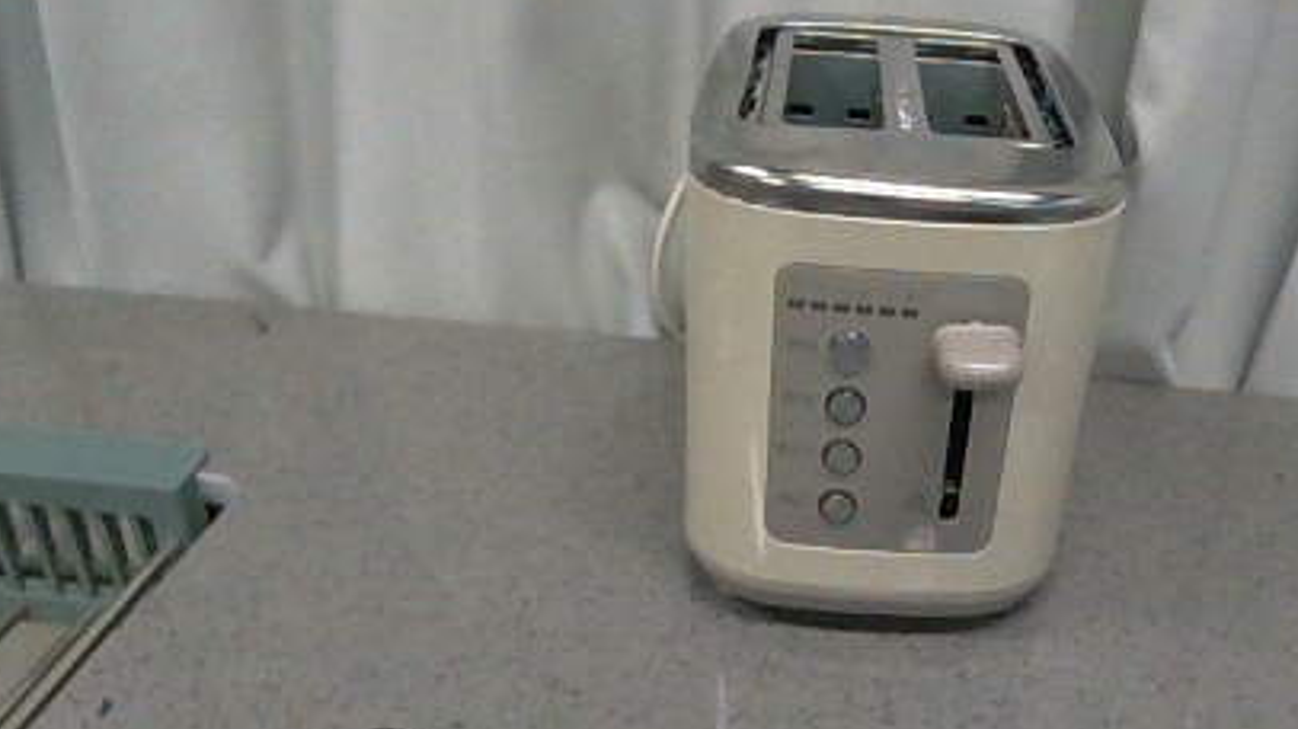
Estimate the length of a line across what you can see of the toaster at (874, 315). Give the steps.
Physical span ≈ 14.6 cm
Endpoints: (682, 299), (1096, 335)
Span in the image = √((1096 − 682)² + (335 − 299)²) = 416 px
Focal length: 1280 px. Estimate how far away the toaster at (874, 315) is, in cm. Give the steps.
Depth = focal length × physical span ÷ span in the image = 1280 × 14.6 ÷ 416 = 44.9 cm
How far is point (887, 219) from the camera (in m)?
0.412
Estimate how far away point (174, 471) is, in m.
0.577
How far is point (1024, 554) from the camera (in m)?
0.492
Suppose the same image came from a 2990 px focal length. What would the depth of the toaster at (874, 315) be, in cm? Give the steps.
Depth = focal length × physical span ÷ span in the image = 2990 × 14.6 ÷ 416 = 104.9 cm
